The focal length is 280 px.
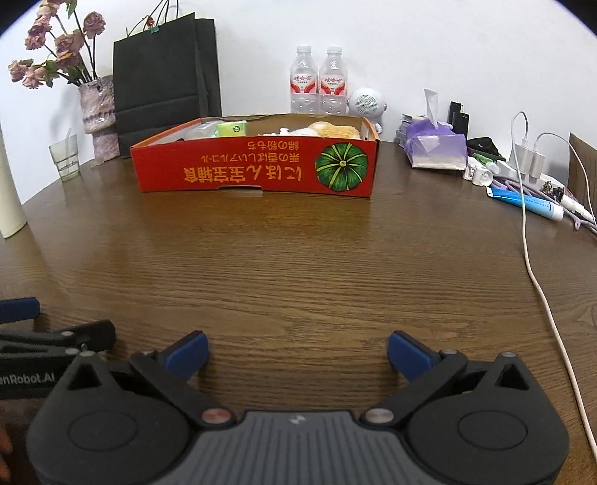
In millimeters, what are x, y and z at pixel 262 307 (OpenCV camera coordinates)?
(-24, 26, 179)

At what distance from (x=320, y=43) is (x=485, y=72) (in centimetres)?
41.5

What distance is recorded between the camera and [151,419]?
0.049 meters

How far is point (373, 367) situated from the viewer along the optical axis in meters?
0.143

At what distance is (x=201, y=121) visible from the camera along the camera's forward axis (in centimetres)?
47.5

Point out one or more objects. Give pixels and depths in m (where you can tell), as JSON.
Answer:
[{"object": "blue tube", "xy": [530, 203], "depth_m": 0.320}, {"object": "white cable", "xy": [537, 283]}, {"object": "white speaker", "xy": [365, 102], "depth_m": 0.494}]

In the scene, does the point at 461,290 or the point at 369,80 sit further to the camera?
the point at 369,80

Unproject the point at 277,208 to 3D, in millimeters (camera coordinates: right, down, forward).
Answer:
(-23, -63, 289)

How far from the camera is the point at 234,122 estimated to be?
0.407 meters

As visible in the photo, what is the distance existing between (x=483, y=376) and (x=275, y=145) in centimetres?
29.0

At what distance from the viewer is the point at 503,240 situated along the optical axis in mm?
252

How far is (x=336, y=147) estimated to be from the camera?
278mm

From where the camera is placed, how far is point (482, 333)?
0.157 metres

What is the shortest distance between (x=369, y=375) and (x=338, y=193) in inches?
8.93

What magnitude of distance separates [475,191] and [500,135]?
37.6cm

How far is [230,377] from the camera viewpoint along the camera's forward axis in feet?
0.454

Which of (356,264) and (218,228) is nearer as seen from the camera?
(356,264)

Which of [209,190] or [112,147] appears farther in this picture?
[112,147]
